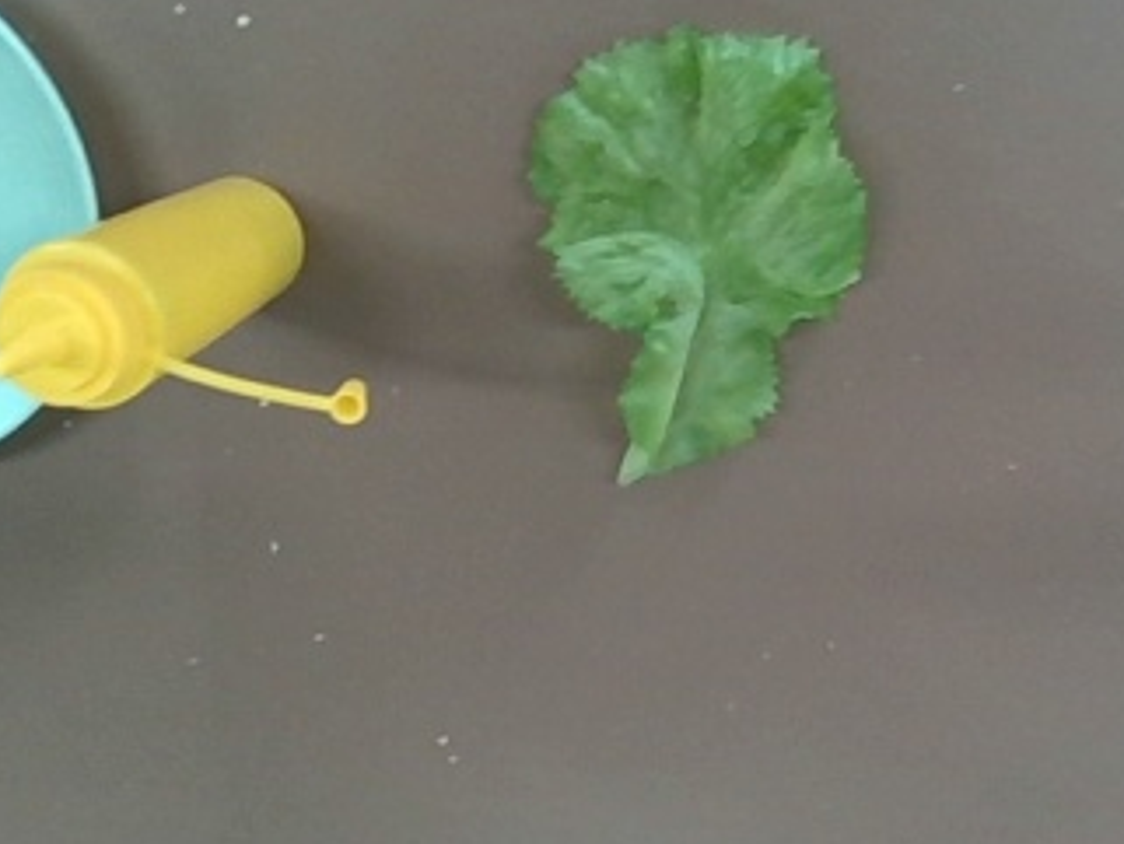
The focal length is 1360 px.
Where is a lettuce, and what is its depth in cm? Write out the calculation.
Position in the image: (695, 180)
Edge pixels: (646, 39), (769, 411)
Size in pixels = sqrt((769 - 646)**2 + (411 - 39)**2) = 392 px
True size ~ 14.3 cm
Depth = focal length * true size / size in pixels = 1360 * 14.3 / 392 = 49.6 cm
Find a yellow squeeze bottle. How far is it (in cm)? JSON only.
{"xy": [110, 306], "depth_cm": 35.9}
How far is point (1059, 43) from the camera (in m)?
0.473
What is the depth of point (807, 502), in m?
0.530
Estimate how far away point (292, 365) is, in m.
0.520
